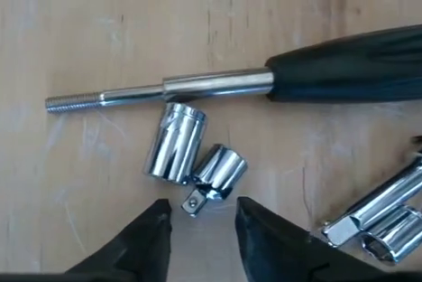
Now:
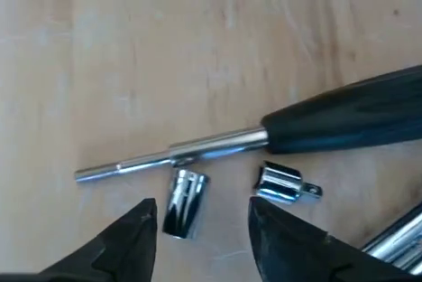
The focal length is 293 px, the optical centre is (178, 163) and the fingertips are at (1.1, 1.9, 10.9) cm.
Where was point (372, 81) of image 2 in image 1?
[382, 32]
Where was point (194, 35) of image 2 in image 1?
out of view
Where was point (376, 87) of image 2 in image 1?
[385, 37]
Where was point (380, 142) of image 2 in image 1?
[383, 95]
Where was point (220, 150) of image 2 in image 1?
[219, 89]
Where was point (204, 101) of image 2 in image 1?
[203, 36]
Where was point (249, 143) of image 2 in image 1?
[251, 85]
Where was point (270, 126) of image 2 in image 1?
[277, 70]
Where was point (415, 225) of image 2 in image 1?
[402, 185]
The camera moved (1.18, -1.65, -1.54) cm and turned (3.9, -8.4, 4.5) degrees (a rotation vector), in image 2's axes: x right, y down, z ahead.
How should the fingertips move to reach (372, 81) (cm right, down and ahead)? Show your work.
Match in image 1: (382, 32)
Lens distortion: small
With the camera's turn undone = (382, 32) rotated by (-3.9, 8.4, -4.5) degrees = (434, 23)
Disparity in x = 434 - 372 = 62 px
Pixels from centre = 434 - 178 = 256 px
Depth = (focal length · move right - pixels from centre · move ahead) / disparity = (293 · 1.18 - 256 · (-1.54)) / 62 = (345.74 - (-394.24)) / 62 = 739.98 / 62 = 11.9 cm
Right of the camera = (x - centre x) · depth / focal length = (372 - 178) · 11.9 / 293 = 7.9 cm
Down from the camera = (y - centre y) · depth / focal length = (81 - 163) · 11.9 / 293 = -3.3 cm
Offset = (right, down, depth) - fingertips = (7.9, -3.3, 11.9) - (1.1, 1.9, 10.9) = (6.8, -5.2, 1.0) cm
Between the fingers? no
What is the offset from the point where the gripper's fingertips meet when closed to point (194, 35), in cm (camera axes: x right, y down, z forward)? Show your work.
Match in image 1: out of view, so can't triangulate
Depth ≈ 13.8 cm
Right of the camera = (x - centre x) · depth / focal length = (194 - 178) · 13.8 / 293 = 0.8 cm
Down from the camera = (y - centre y) · depth / focal length = (35 - 163) · 13.8 / 293 = -6.0 cm
Offset = (right, down, depth) - fingertips = (0.8, -6.0, 13.8) - (1.1, 1.9, 10.9) = (-0.3, -7.9, 2.9) cm
Between the fingers? no
